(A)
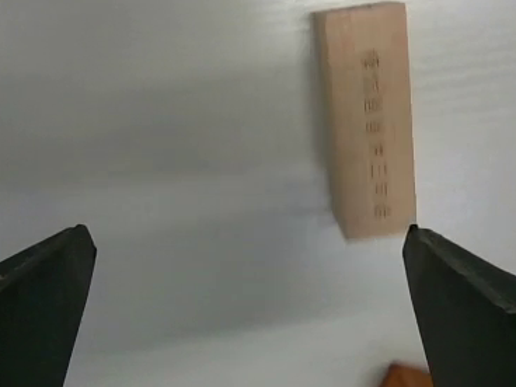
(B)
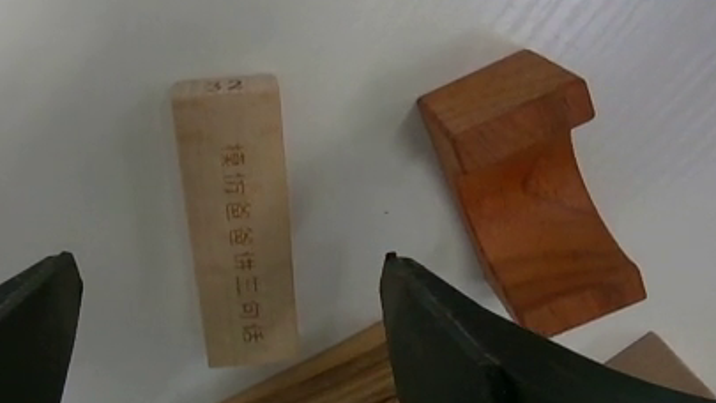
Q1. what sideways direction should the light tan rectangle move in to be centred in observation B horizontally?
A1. right

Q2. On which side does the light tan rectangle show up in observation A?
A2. right

